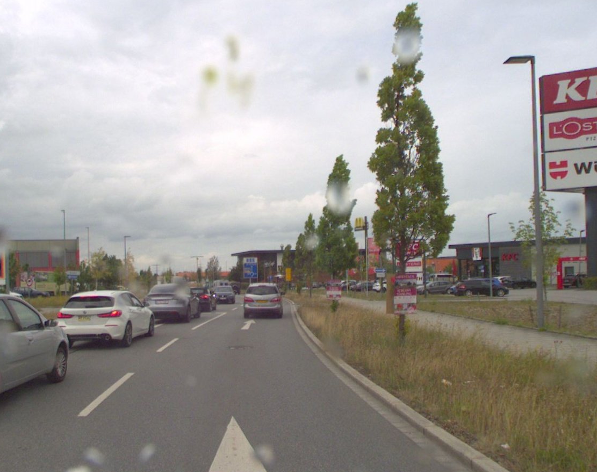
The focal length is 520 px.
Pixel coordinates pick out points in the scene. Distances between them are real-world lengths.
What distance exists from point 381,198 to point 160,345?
6.52 m

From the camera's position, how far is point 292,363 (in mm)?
9977

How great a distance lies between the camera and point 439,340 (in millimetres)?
12091

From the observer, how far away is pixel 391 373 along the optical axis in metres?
7.59

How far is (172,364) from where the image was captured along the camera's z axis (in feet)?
32.0

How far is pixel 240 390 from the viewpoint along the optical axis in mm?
7370

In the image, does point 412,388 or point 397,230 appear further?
point 397,230

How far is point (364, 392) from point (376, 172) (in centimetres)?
572

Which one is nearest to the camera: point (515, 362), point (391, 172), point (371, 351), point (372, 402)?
point (372, 402)

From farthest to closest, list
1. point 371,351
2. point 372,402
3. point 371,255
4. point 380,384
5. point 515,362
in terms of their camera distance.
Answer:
1. point 371,255
2. point 371,351
3. point 515,362
4. point 380,384
5. point 372,402

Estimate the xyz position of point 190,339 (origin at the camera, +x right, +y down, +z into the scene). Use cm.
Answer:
(-311, 289, 1424)

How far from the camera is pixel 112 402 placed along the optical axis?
6525 millimetres

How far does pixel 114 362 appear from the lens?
32.6ft

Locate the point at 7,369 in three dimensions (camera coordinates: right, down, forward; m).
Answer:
(-3.65, 1.63, 5.93)

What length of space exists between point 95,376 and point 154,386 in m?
1.55

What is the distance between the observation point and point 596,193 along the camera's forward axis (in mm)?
52263

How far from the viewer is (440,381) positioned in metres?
7.19

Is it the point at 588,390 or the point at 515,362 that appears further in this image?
the point at 515,362

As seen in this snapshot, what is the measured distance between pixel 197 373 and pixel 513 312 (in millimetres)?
22553

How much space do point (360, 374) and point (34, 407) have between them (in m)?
4.82

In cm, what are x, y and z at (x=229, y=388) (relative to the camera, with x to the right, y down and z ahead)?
(-107, 225, 758)

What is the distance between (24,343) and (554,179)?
2082 inches

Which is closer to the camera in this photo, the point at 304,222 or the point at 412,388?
the point at 412,388
